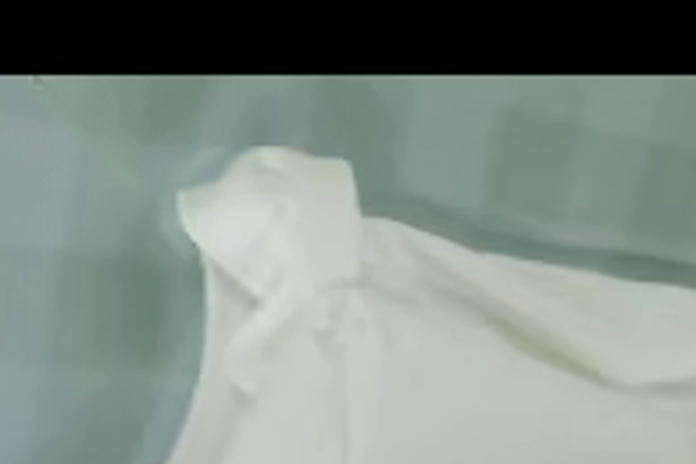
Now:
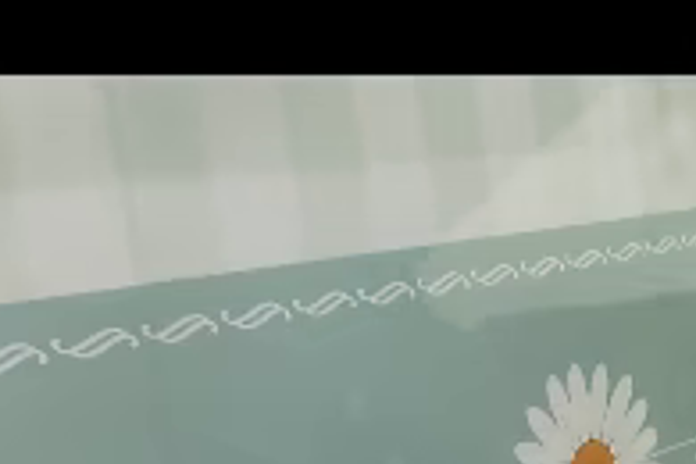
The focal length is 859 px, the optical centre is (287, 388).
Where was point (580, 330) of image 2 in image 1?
out of view
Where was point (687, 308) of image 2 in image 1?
out of view
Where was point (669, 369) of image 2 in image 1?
out of view
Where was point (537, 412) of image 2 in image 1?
out of view
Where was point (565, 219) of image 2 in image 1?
out of view
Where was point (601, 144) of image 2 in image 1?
out of view
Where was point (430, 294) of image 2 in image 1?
out of view
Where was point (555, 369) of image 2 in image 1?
out of view
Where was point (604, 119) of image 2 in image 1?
out of view
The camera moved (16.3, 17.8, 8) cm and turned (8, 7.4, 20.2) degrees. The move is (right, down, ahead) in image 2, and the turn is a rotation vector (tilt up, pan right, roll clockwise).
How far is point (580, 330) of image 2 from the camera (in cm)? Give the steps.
In image 1: out of view, so can't triangulate
Depth ~ 44.6 cm
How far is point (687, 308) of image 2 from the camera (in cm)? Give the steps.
In image 1: out of view, so can't triangulate
Depth ~ 49.5 cm
